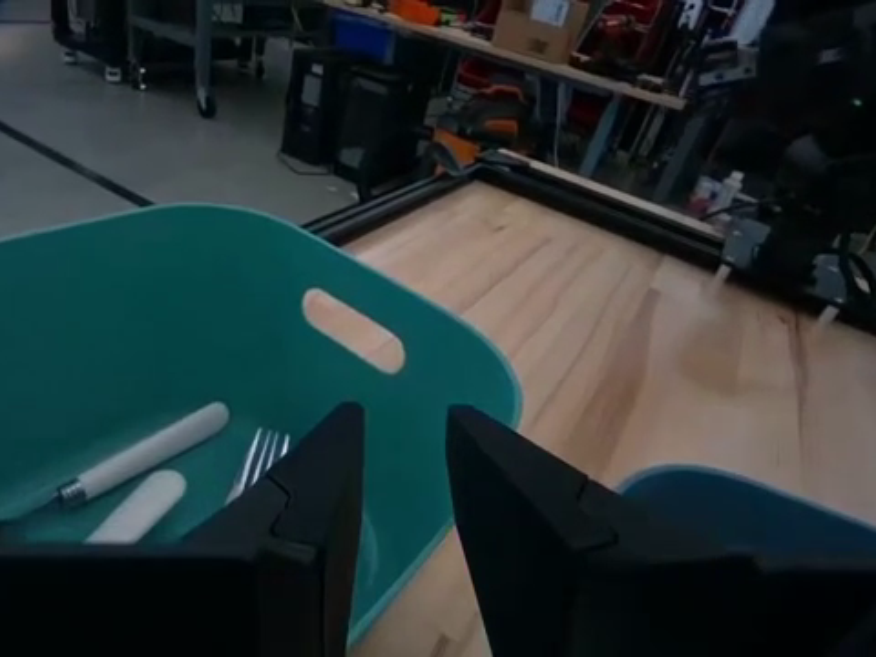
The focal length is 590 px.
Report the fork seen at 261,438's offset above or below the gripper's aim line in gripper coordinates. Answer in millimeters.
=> 104 millimeters down.
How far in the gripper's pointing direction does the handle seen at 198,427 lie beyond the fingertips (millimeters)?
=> ~170 millimeters.
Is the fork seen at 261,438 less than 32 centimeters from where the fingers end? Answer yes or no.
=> Yes.
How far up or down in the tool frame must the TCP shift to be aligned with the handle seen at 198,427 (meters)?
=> 0.092 meters down.
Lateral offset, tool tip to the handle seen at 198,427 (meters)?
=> 0.094 meters to the left.
